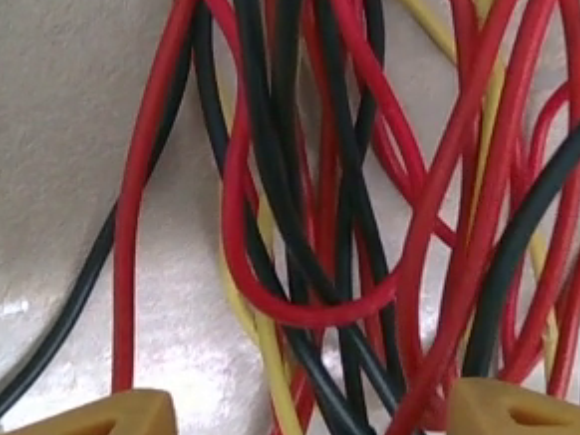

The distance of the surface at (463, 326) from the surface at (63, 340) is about 7.5cm.
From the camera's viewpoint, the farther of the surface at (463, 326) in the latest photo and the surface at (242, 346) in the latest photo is the surface at (242, 346) in the latest photo.
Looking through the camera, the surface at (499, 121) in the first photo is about 9.7cm away.
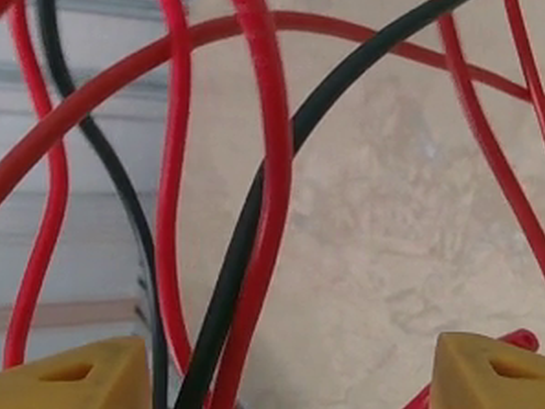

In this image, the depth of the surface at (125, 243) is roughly 71.6cm.
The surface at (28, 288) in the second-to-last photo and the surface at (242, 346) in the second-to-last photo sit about 4.1cm from each other.
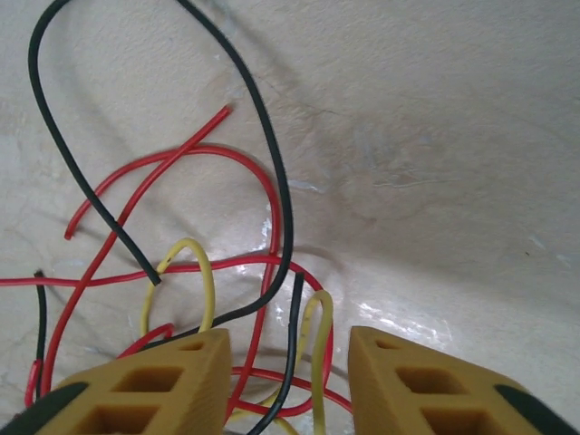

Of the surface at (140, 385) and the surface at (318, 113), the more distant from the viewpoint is the surface at (318, 113).
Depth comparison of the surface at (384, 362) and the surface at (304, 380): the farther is the surface at (304, 380).
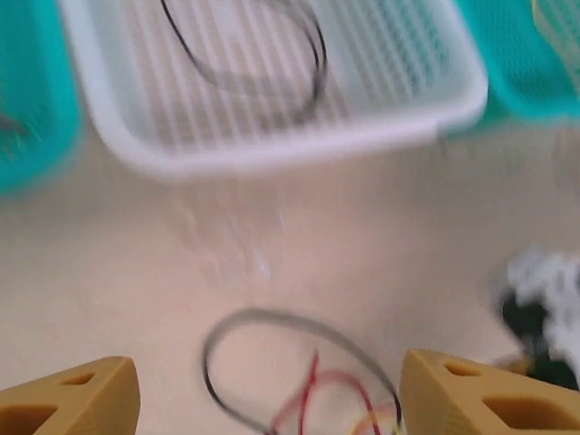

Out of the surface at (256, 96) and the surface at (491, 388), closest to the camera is the surface at (491, 388).
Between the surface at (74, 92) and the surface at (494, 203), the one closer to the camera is the surface at (74, 92).
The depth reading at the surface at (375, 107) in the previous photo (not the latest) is 12.0cm.
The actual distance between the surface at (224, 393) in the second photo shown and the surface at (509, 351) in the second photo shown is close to 3.6cm.
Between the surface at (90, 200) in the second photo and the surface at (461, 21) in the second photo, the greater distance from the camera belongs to the surface at (90, 200) in the second photo.
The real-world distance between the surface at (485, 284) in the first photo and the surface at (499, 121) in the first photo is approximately 2.1cm.
